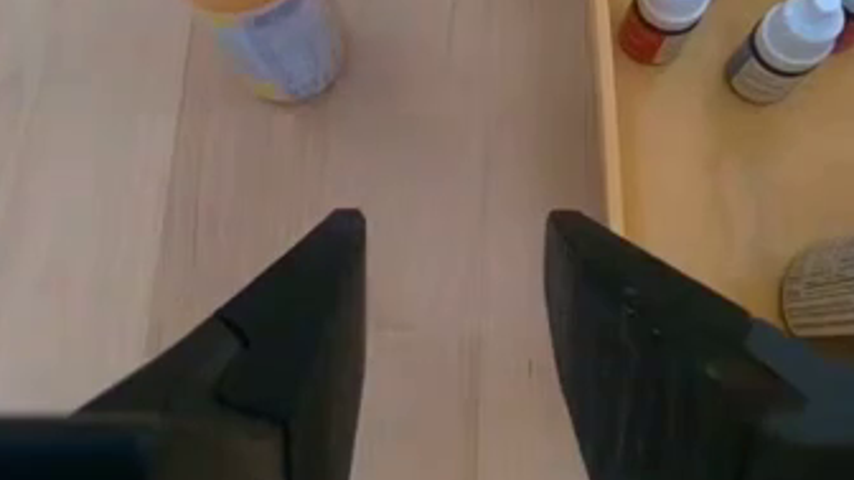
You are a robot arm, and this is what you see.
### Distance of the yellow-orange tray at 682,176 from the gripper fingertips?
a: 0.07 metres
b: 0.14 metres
b

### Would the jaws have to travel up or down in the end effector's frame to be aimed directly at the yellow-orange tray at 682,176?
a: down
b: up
a

